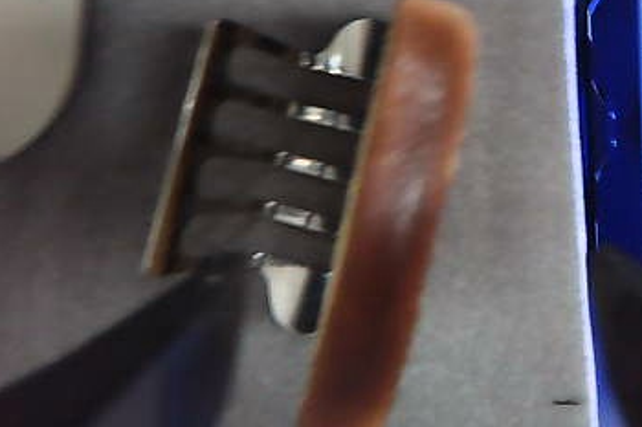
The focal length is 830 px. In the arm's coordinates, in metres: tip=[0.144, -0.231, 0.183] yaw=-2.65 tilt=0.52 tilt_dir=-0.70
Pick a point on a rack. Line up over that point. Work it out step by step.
Rack: pixel (250, 180)
Spot straight below the gripper: (526, 248)
Offset right in the image ≈ -0.101 m
Offset up in the image ≈ 0.025 m
Image right, in the arm's axes = (cos(yaw), sin(yaw)) = (cos(-2.65), sin(-2.65)) = (-0.882, -0.472)
Image up, in the arm's axes = (-sin(yaw), cos(yaw)) = (0.472, -0.882)
Move = offset right * image right + offset up * image up = -0.101 * (-0.882, -0.472) + 0.025 * (0.472, -0.882) = (0.101, 0.026) m
Target = tip + move = (0.144, -0.231) + (0.101, 0.026) = (0.245, -0.205) m
Length of the move = sqrt(0.101^2 + 0.026^2) = 0.104 m
Lined up before moving (within 0.02 m)? 0.104 >= 0.02, so no
